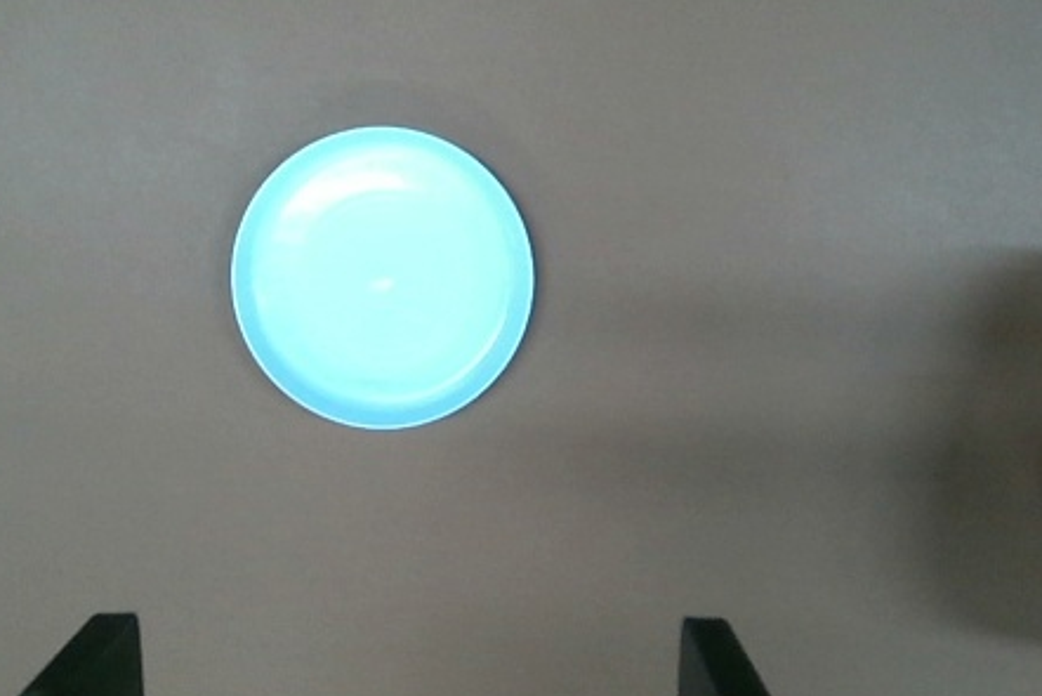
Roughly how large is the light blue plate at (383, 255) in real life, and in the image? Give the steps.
Physical size: about 18.7 cm
Edge pixels: (276, 171), (489, 385)
Size in the image = sqrt((489 - 276)^2 + (385 - 171)^2) = 302 px
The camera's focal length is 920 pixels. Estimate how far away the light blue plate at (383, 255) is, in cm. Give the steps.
Depth = focal length * physical size / size in the image = 920 * 18.7 / 302 = 57.0 cm
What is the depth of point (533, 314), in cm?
58.1
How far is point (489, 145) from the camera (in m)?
0.571
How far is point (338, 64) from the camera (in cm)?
56.8
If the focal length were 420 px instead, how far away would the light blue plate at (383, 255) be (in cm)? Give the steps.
Depth = focal length * physical size / size in the image = 420 * 18.7 / 302 = 26.0 cm
